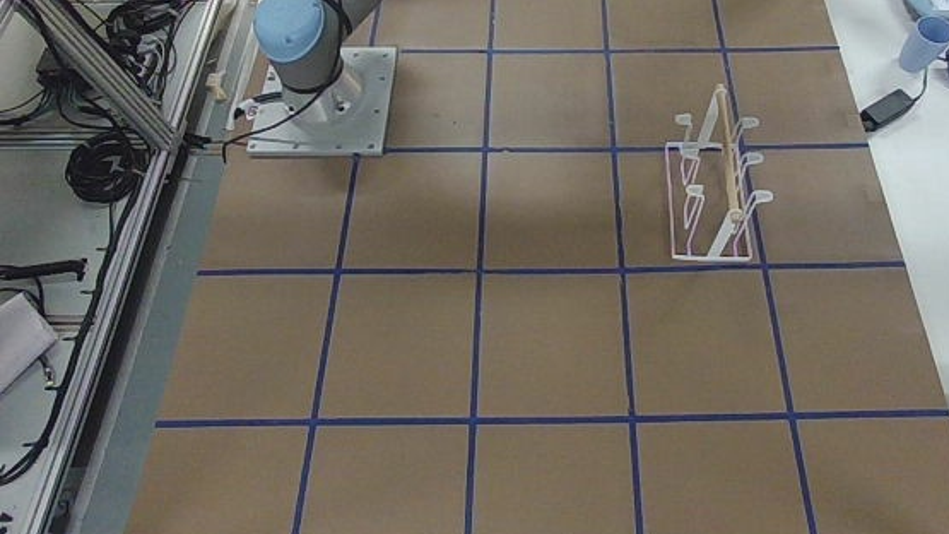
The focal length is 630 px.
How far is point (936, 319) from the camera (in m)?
1.091
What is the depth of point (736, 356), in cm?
98.9
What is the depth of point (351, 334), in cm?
101.0
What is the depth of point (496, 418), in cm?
95.0
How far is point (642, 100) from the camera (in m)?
1.236
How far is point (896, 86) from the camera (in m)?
1.343
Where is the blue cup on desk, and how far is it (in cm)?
(931, 35), 130.8 cm
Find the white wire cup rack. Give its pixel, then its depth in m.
(712, 202), 1.118 m
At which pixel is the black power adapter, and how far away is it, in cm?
(895, 103), 129.9 cm
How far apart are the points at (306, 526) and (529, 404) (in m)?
0.347
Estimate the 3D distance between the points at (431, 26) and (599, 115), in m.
0.415
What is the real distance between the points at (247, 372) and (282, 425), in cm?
10.5
